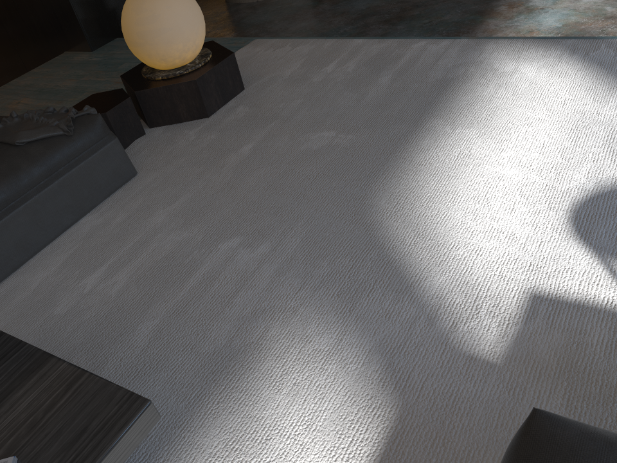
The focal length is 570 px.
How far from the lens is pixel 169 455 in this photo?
1.53m

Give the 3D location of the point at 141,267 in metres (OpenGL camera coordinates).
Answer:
(-0.65, -0.14, -2.23)

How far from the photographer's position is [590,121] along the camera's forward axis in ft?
7.89

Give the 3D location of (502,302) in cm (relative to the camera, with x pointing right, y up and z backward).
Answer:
(59, -21, -172)

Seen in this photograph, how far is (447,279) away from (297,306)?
1.63 feet

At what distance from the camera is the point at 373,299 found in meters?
1.83

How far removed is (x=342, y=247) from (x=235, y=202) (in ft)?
2.01

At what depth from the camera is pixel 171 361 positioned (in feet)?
5.91

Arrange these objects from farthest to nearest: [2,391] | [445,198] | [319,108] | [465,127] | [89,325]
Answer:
[319,108]
[465,127]
[445,198]
[89,325]
[2,391]

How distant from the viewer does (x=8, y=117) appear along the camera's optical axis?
288 cm

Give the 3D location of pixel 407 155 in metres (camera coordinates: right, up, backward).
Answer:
(0.43, 0.33, -2.48)

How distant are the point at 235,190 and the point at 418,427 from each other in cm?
142

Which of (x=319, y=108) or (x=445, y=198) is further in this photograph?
(x=319, y=108)

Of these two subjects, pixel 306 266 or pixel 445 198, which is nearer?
pixel 306 266

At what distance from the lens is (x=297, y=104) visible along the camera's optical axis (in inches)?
123

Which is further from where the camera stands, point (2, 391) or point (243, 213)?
point (243, 213)

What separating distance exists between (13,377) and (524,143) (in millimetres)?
2024

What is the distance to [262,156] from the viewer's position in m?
2.73

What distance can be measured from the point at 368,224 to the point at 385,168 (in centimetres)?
38

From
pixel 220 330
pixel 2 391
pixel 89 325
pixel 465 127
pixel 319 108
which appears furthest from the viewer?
pixel 319 108

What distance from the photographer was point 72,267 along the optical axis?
233 cm

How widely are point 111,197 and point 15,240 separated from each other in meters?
0.50

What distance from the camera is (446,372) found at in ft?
5.11
